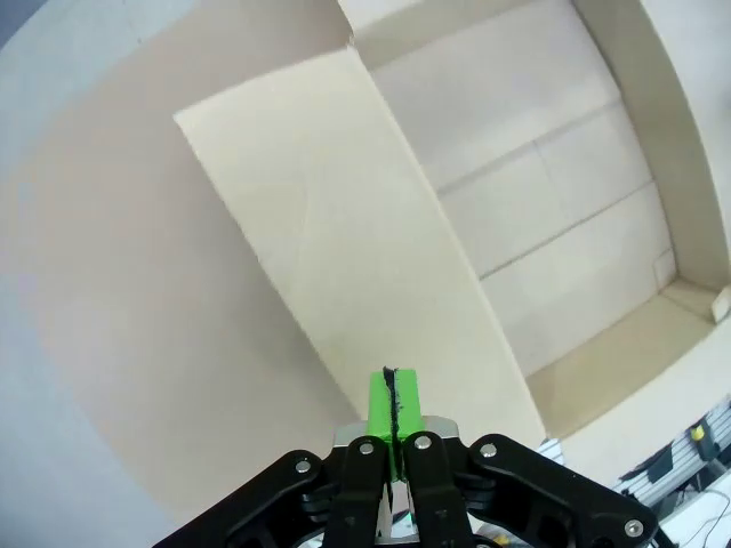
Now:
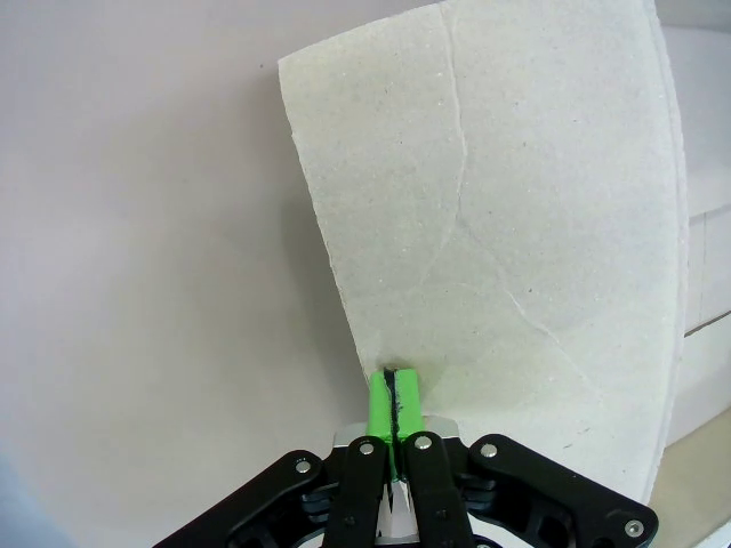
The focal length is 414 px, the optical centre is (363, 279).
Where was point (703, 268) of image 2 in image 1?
[545, 182]
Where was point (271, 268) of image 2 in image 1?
[250, 251]
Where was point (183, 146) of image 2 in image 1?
[192, 198]
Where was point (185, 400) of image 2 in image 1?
[220, 344]
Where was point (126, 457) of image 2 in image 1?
[189, 400]
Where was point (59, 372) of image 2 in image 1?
[142, 349]
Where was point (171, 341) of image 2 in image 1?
[206, 307]
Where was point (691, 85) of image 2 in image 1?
[484, 62]
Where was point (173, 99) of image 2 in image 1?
[181, 176]
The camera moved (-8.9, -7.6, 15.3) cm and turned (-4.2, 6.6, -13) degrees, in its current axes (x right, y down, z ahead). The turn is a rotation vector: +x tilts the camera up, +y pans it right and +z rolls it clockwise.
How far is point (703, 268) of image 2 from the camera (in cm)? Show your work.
Same point in image 1: (545, 182)
Lens distortion: too large to triangulate
Estimated depth ≈ 22.2 cm
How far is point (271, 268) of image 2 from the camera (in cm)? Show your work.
Same point in image 1: (250, 251)
Lens distortion: small
With the camera's turn undone = (250, 251) rotated by (4.2, -6.6, 13) degrees = (209, 187)
Shift in y = 187 − 268 = -81 px
Pixels from centre = 187 − 279 = -92 px
Depth = (focal length × move down − pixels from centre × move ahead) ÷ shift = (414 × (-7.6) − (-92) × 15.3) ÷ (-81) = (-3146.4 − (-1407.6)) ÷ (-81) = -1738.8 ÷ (-81) = 21.5 cm
